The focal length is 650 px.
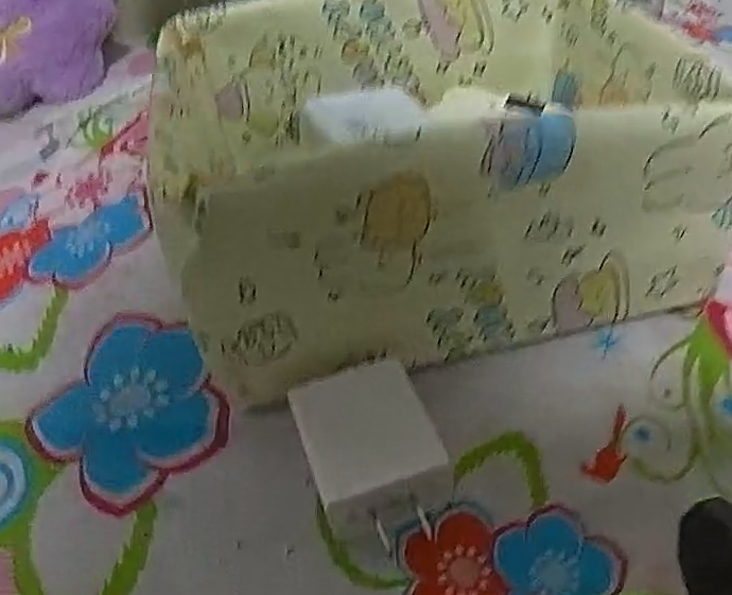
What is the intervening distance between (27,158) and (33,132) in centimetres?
4.4

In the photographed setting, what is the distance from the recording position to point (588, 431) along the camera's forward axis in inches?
8.33

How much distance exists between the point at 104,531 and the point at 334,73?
0.725ft

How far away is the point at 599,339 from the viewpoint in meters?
0.240

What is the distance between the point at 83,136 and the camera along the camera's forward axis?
1.364 ft

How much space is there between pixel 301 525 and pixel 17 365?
0.524 ft

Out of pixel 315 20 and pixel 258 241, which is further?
pixel 315 20

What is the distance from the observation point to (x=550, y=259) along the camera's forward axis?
20.3cm

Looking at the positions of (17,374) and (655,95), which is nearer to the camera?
(655,95)

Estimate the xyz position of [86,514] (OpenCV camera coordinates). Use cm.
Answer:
(-10.0, 7.3, 20.6)

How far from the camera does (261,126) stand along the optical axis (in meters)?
0.306

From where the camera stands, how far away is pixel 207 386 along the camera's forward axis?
24.2 centimetres

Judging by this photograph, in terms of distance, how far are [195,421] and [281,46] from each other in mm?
172

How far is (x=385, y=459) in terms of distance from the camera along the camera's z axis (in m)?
0.185

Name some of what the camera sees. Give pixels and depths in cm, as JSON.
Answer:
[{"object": "white charger", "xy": [371, 450], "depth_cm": 18.8}, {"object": "yellow fabric box", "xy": [459, 211], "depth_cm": 18.0}]

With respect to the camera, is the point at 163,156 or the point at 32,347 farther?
the point at 32,347

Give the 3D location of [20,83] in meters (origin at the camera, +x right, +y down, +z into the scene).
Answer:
(-0.267, -0.184, 0.450)

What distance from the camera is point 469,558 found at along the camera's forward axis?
183 mm
